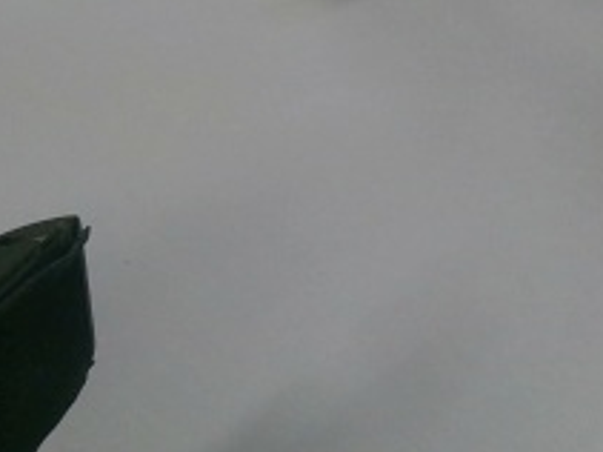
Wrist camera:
(1) how far away is the spot at (532,381) from the camera in this shot
[1] 7.6 cm [2] 3.7 cm [3] 1.8 cm [4] 15.4 cm
Solution: 4
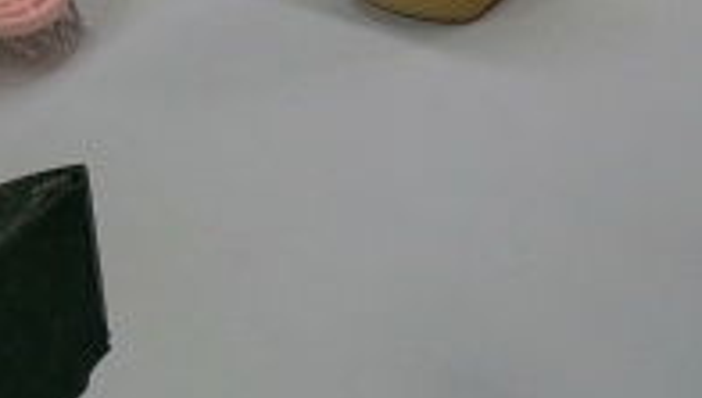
(2) how far away is the spot at (445,363) from the camera in this shot
[1] 19.3 cm [2] 36.1 cm
Solution: 1
